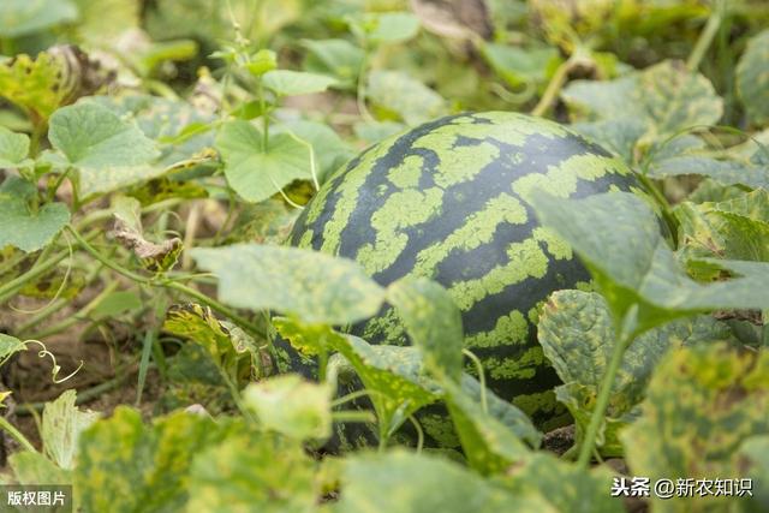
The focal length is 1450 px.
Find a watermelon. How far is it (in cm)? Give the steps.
Location: (468, 234)
Edge pixels: (379, 143), (566, 415)
Apparent span = sqrt((566 - 379)^2 + (415 - 143)^2) = 330 px
Physical span: about 22.7 cm
Depth = focal length * physical span / apparent span = 1450 * 22.7 / 330 = 99.7 cm
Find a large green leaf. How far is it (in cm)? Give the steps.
Location: (291, 282)
Edge pixels: (192, 256), (382, 299)
Apparent span = sqrt((382 - 192)^2 + (299 - 256)^2) = 195 px
Physical span: about 10.6 cm
Depth = focal length * physical span / apparent span = 1450 * 10.6 / 195 = 78.8 cm
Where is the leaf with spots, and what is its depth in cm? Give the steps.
Location: (592, 351)
Edge pixels: (552, 361), (729, 339)
Apparent span = sqrt((729 - 552)^2 + (361 - 339)^2) = 178 px
Physical span: about 11.8 cm
Depth = focal length * physical span / apparent span = 1450 * 11.8 / 178 = 96.1 cm
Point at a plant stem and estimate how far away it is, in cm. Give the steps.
Location: (601, 403)
Edge pixels: (579, 467), (624, 338)
Apparent span = sqrt((624 - 579)^2 + (467 - 338)^2) = 137 px
Physical span: about 7.8 cm
Depth = focal length * physical span / apparent span = 1450 * 7.8 / 137 = 82.6 cm
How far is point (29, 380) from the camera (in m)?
1.22
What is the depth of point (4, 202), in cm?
109.4
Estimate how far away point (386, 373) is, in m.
0.85
